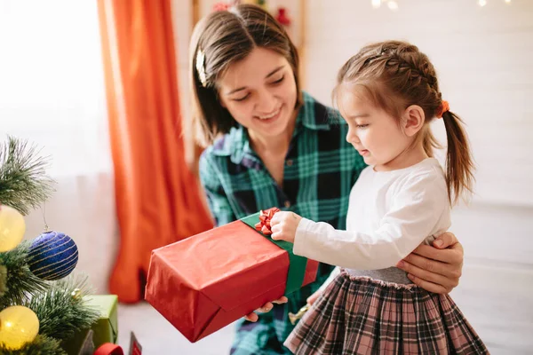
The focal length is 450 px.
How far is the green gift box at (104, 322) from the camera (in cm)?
123.0
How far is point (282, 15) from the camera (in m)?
2.19
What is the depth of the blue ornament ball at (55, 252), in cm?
89.6
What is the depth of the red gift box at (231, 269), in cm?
87.5
